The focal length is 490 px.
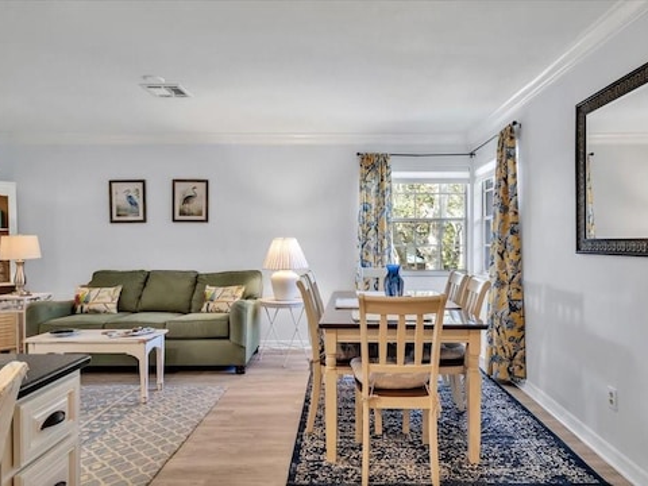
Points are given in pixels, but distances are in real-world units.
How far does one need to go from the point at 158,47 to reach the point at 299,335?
3439mm

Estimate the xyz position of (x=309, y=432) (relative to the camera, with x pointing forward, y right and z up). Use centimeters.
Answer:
(305, -9, -119)

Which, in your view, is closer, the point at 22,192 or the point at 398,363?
the point at 398,363

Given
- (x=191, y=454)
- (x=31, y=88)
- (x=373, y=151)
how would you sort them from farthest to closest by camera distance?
(x=373, y=151), (x=31, y=88), (x=191, y=454)

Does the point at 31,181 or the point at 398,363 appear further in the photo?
the point at 31,181

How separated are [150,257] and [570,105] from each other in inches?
180

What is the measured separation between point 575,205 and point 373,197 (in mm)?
2616

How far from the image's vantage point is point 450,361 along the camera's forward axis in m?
2.90

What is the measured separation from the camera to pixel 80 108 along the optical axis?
15.1 feet

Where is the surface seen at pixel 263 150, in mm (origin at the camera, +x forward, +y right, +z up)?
(5597, -681, 1058)

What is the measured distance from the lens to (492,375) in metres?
4.16

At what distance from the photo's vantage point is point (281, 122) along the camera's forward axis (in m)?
4.99

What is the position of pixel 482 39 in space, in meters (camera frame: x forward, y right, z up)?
(2.92, 0.97, 1.24)

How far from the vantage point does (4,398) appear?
883 millimetres

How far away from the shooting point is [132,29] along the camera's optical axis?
2863 mm

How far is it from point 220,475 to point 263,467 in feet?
0.75

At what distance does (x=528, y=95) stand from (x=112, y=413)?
12.9ft

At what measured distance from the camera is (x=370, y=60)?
3.24 m

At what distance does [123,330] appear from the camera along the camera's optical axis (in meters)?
4.33

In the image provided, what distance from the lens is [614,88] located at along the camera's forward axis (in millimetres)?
2537

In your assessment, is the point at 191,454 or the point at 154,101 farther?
the point at 154,101

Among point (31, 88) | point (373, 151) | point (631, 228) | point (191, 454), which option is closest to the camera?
point (631, 228)

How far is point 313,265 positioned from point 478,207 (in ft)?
6.44
